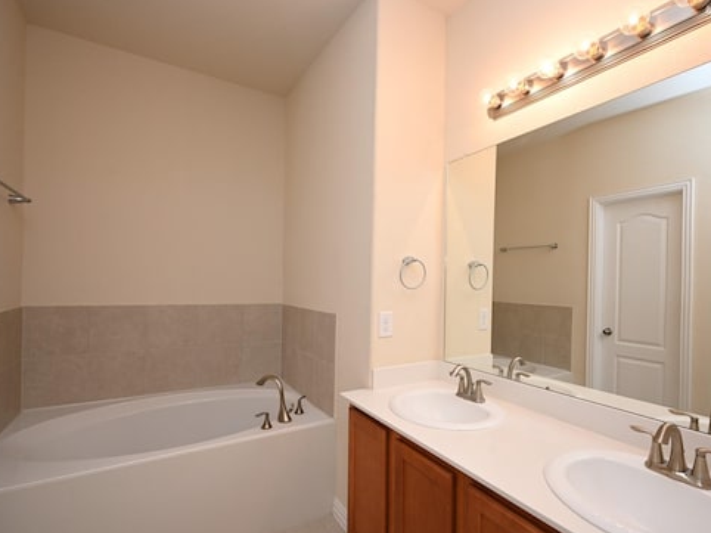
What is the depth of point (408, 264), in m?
1.934
